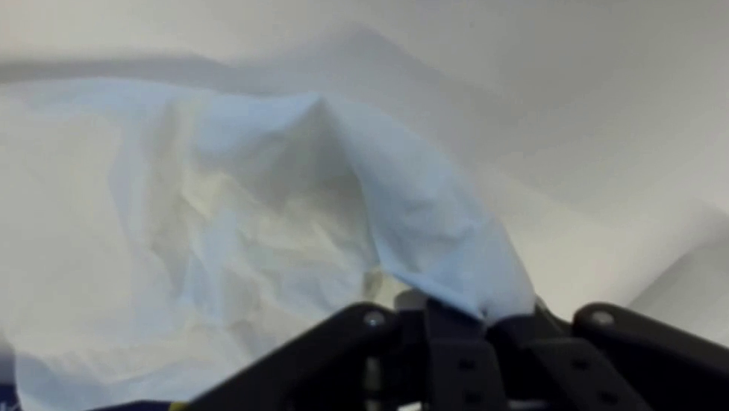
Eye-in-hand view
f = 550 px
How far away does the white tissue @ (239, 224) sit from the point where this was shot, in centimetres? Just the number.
15.9
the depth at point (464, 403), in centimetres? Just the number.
8.7
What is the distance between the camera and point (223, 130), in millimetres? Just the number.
145
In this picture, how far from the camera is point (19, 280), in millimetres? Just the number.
168
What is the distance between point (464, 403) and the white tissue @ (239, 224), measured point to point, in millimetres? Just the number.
93
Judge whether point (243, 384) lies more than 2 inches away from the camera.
Yes.
